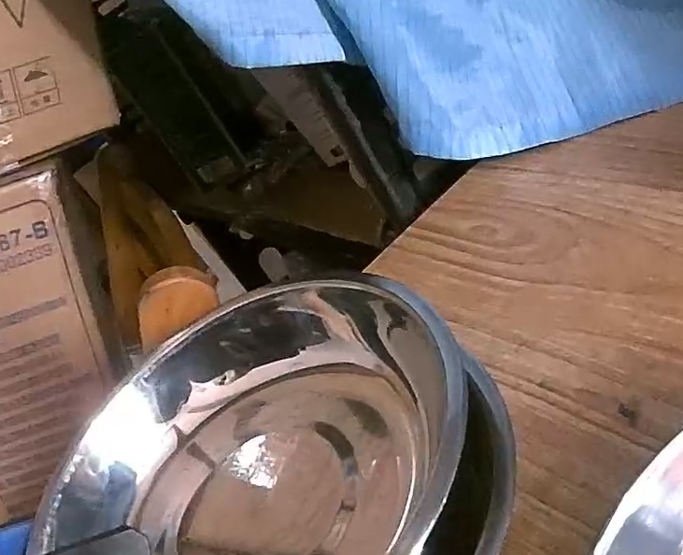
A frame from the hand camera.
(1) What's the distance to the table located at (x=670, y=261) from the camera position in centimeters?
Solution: 24.3 cm
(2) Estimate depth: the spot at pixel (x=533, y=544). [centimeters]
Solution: 18.1 cm
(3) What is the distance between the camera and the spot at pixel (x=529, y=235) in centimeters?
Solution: 29.6 cm
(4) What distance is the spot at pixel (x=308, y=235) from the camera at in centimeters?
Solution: 49.9 cm
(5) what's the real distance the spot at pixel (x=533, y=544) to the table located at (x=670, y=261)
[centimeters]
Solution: 12.5 cm
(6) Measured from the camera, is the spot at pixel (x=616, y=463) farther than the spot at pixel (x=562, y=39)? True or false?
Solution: False
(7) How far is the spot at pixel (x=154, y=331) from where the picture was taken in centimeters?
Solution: 35.0 cm
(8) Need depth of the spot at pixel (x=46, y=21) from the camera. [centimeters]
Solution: 33.3 cm
